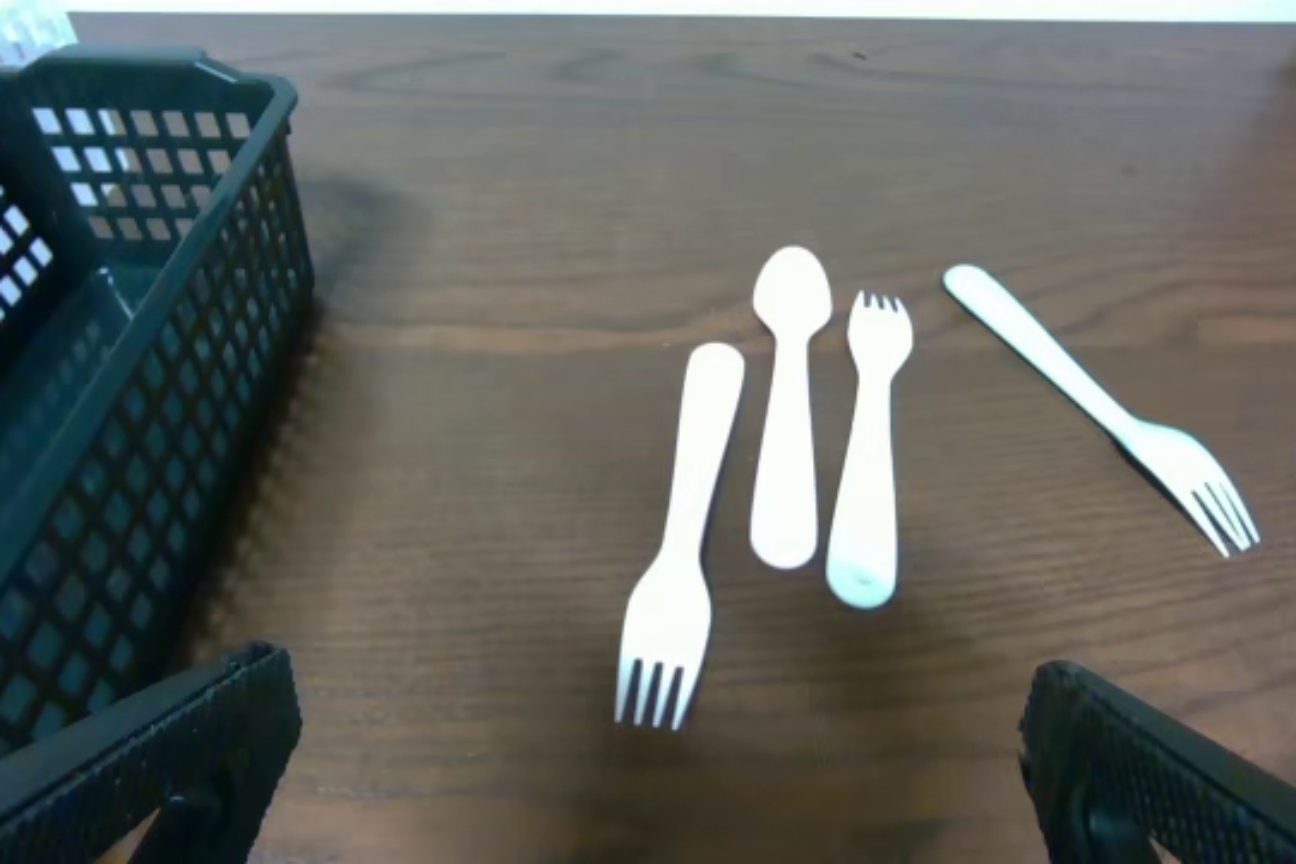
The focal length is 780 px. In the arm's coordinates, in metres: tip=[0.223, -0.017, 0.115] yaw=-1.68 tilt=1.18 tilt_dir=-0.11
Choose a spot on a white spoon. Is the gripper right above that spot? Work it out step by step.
White spoon: at (790, 301)
Going straight down, the gripper lands: below the picture
Gap right in the picture ≈ 0.058 m
Gap up in the picture ≈ 0.233 m
Picture right, in the arm's axes = (cos(yaw), sin(yaw)) = (cos(-1.68), sin(-1.68)) = (-0.109, -0.994)
Picture up, in the arm's axes = (-sin(yaw), cos(yaw)) = (0.994, -0.109)
Move = gap right * picture right + gap up * picture up = 0.058 * (-0.109, -0.994) + 0.233 * (0.994, -0.109) = (0.225, -0.083) m
Goal = tip + move = (0.223, -0.017) + (0.225, -0.083) = (0.448, -0.100) m
Distance to move = sqrt(0.225^2 + (-0.083)^2) = 0.240 m
Lined up (within 0.02 m)? 0.240 >= 0.02, so no
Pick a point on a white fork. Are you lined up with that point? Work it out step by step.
White fork: at (865, 529)
Going straight down, the gripper lands: below the picture
Gap right in the picture ≈ 0.071 m
Gap up in the picture ≈ 0.115 m
Picture right, in the arm's axes = (cos(yaw), sin(yaw)) = (cos(-1.68), sin(-1.68)) = (-0.109, -0.994)
Picture up, in the arm's axes = (-sin(yaw), cos(yaw)) = (0.994, -0.109)
Move = gap right * picture right + gap up * picture up = 0.071 * (-0.109, -0.994) + 0.115 * (0.994, -0.109) = (0.107, -0.083) m
Goal = tip + move = (0.223, -0.017) + (0.107, -0.083) = (0.330, -0.100) m
Distance to move = sqrt(0.107^2 + (-0.083)^2) = 0.135 m
Lined up (within 0.02 m)? 0.135 >= 0.02, so no
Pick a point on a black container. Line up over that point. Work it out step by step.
Black container: at (102, 267)
Going straight down, the gripper lands: below the picture
Gap right in the picture ≈ -0.239 m
Gap up in the picture ≈ 0.235 m
Picture right, in the arm's axes = (cos(yaw), sin(yaw)) = (cos(-1.68), sin(-1.68)) = (-0.109, -0.994)
Picture up, in the arm's axes = (-sin(yaw), cos(yaw)) = (0.994, -0.109)
Move = gap right * picture right + gap up * picture up = -0.239 * (-0.109, -0.994) + 0.235 * (0.994, -0.109) = (0.260, 0.212) m
Goal = tip + move = (0.223, -0.017) + (0.260, 0.212) = (0.483, 0.195) m
Distance to move = sqrt(0.260^2 + 0.212^2) = 0.335 m
Lined up before moving (within 0.02 m)? 0.335 >= 0.02, so no
